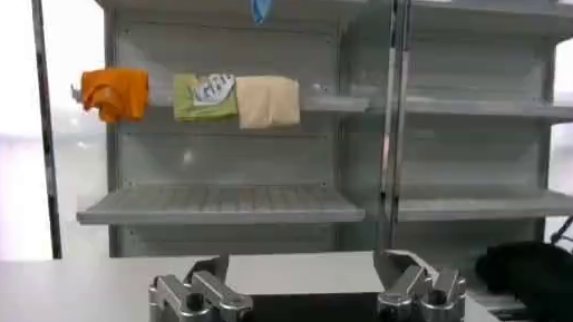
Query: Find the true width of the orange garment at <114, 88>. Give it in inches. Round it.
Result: 7 inches or so.
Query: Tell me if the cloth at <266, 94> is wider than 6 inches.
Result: yep
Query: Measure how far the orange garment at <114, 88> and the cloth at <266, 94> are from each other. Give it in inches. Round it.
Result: Close to 17 inches.
